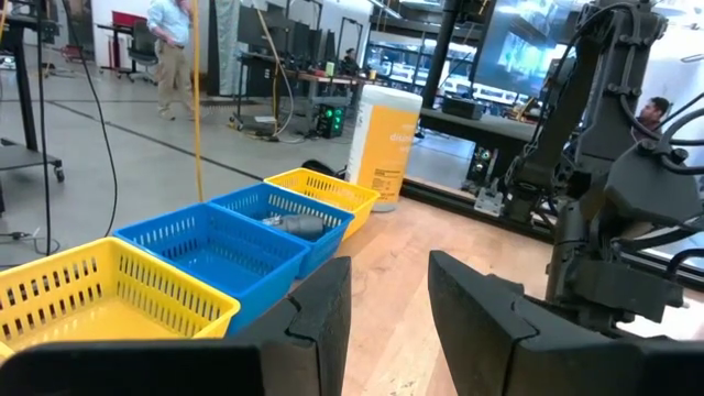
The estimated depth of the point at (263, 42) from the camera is 152.8 inches.
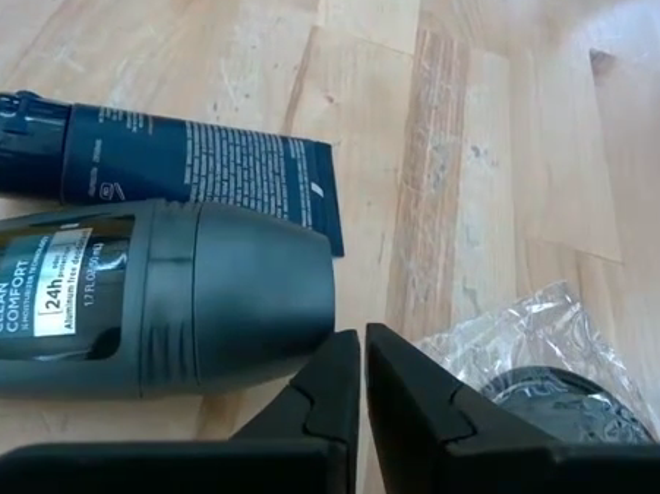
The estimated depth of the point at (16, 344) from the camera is 3.6 inches.
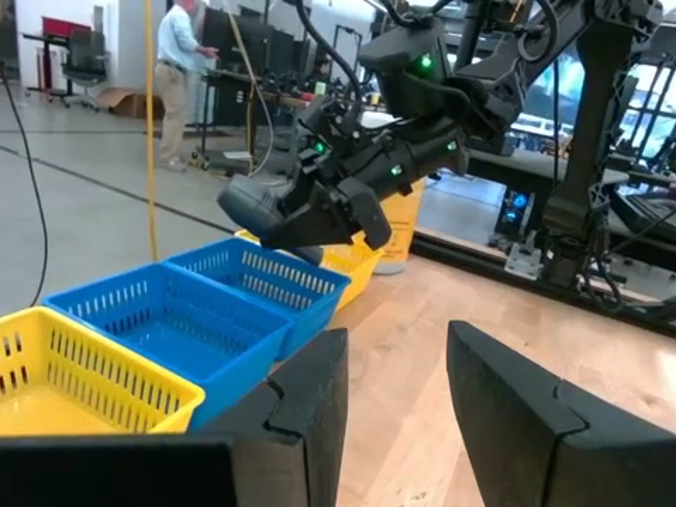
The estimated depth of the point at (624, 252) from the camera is 39.3 inches.
